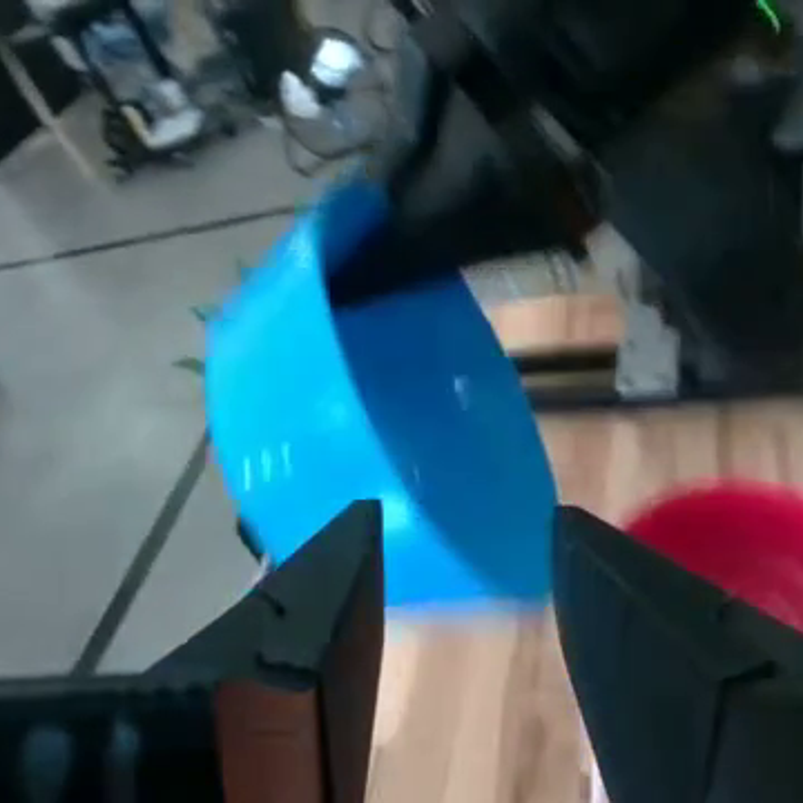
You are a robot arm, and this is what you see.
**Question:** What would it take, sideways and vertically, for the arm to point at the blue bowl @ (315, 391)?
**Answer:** Left by 1.2 inches / up by 0.2 inches

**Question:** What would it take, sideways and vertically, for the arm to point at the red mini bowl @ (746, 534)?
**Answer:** Right by 6.2 inches / down by 4.9 inches

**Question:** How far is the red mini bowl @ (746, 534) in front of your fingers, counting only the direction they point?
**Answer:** 8.5 inches

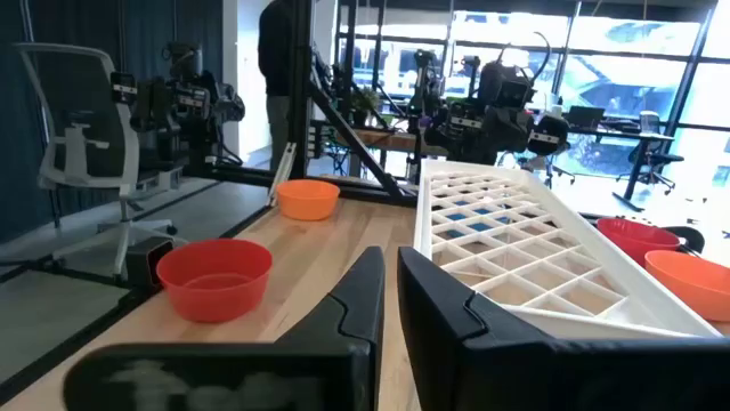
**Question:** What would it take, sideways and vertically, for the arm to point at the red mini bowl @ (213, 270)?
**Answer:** Left by 7.6 inches / down by 7.1 inches

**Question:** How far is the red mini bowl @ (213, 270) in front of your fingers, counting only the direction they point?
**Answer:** 11.8 inches

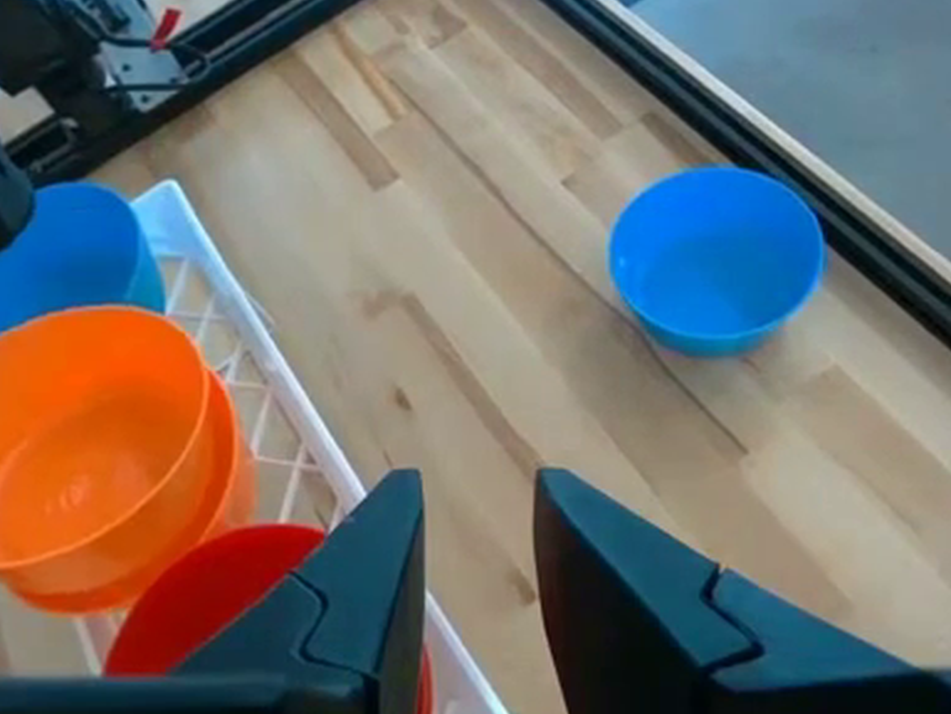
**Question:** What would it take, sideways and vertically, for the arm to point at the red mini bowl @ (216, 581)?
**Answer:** Left by 3.4 inches / down by 4.8 inches

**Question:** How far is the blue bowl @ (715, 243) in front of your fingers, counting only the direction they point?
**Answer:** 16.1 inches

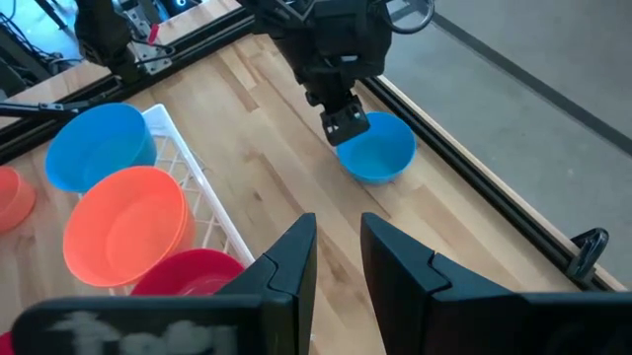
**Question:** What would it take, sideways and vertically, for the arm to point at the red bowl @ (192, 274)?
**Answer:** Left by 4.9 inches / down by 5.3 inches

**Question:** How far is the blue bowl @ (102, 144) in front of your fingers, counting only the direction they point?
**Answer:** 11.6 inches

